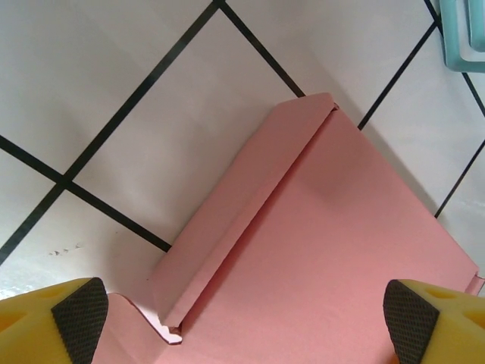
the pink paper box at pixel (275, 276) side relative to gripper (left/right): right
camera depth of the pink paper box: 110 mm
